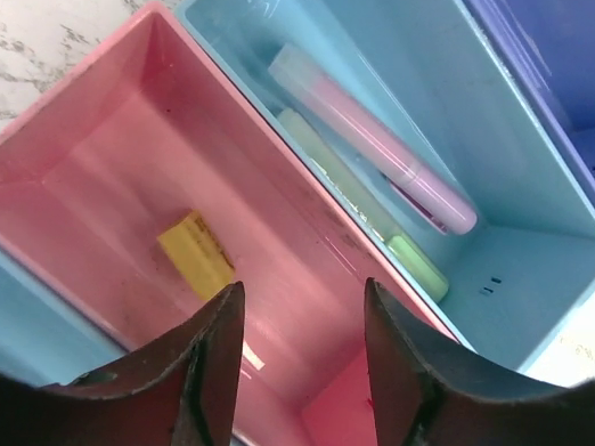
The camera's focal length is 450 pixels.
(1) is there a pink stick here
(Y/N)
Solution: Y
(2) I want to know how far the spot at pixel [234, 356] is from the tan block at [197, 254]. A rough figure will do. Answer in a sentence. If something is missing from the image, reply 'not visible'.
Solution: It's about 6 centimeters.
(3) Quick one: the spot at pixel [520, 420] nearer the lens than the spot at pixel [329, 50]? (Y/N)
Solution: Y
